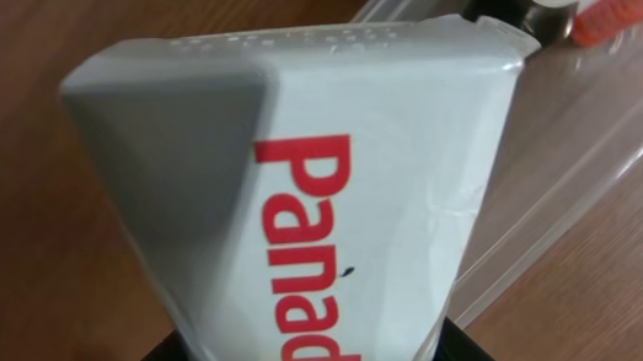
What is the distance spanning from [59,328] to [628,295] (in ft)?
1.38

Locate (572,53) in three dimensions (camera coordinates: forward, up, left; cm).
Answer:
(26.3, 8.5, -16.8)

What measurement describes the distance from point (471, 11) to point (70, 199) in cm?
31.8

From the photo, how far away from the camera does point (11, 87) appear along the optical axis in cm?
31.8

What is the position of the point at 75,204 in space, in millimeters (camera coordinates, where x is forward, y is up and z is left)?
(314, -19, 195)

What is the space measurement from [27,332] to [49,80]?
0.20m

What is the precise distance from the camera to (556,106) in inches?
10.45

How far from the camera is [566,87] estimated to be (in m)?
0.26

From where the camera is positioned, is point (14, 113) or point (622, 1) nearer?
point (622, 1)

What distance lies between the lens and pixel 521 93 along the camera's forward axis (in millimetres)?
268

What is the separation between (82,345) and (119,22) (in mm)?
257

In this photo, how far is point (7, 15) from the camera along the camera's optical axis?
315 millimetres

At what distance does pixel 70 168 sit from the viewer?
1.029ft

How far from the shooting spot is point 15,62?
0.32 meters

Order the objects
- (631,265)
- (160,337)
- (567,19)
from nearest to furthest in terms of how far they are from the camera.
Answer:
(567,19) < (631,265) < (160,337)

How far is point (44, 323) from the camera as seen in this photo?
32.2 centimetres

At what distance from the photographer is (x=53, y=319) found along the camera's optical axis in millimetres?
320

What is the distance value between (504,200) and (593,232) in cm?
6.1

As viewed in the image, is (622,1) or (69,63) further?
(69,63)

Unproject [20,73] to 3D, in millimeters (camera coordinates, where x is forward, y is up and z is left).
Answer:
(316, 87, 243)

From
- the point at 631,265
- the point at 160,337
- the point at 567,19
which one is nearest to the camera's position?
the point at 567,19

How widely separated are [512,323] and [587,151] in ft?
0.42

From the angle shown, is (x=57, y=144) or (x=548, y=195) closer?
(x=548, y=195)
